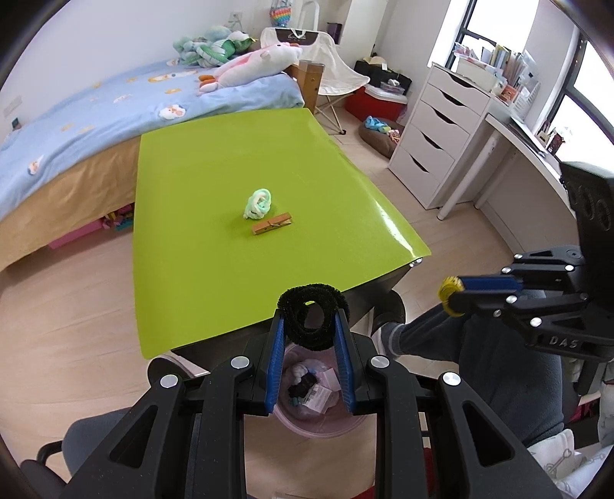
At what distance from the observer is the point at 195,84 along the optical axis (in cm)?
67.7

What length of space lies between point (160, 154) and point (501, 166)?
161.1cm

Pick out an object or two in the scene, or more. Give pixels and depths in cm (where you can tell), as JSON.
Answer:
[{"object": "green table", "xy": [215, 161], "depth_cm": 42.0}, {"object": "mint-and-white coil", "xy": [258, 202], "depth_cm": 33.2}, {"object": "wooden clothespin", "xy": [271, 225], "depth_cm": 33.9}, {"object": "black fuzzy coil", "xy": [313, 316], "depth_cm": 12.1}, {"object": "bed", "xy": [96, 115]}, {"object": "pink trash bin", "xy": [321, 420], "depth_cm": 47.4}]

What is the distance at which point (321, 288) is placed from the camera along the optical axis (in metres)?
0.122

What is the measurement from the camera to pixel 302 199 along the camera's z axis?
0.396 meters

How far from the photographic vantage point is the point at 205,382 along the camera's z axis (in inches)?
2.81

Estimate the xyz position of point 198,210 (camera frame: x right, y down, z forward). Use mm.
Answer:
(-179, -80, 345)

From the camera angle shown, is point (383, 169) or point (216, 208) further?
point (383, 169)

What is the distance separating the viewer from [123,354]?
0.503 m

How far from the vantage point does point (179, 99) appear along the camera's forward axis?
532 mm

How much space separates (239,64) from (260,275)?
744mm

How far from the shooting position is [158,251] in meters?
0.292

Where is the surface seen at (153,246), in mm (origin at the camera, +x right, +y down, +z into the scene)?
(-232, -21, 296)

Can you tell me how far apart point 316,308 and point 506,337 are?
27.5 centimetres

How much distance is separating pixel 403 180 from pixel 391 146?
0.275 meters

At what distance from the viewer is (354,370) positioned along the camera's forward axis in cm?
7.6

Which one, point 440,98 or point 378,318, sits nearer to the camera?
point 378,318

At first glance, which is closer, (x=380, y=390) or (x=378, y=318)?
(x=380, y=390)
